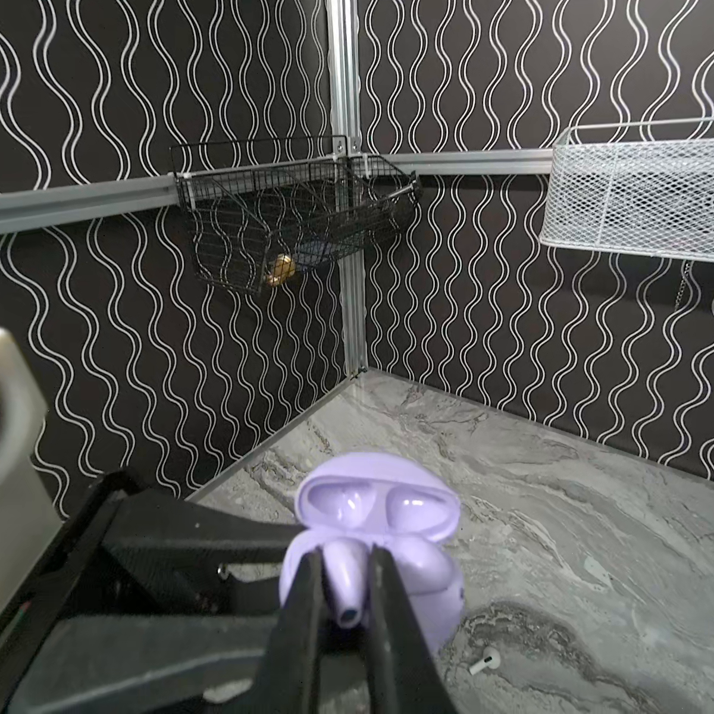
hand-frame displacement to the white earbud seen at (485, 663) ... 13 centimetres right / 33 centimetres down / 14 centimetres forward.
distance from fingertips to the lavender earbud seen at (347, 583) ... 1 centimetre.
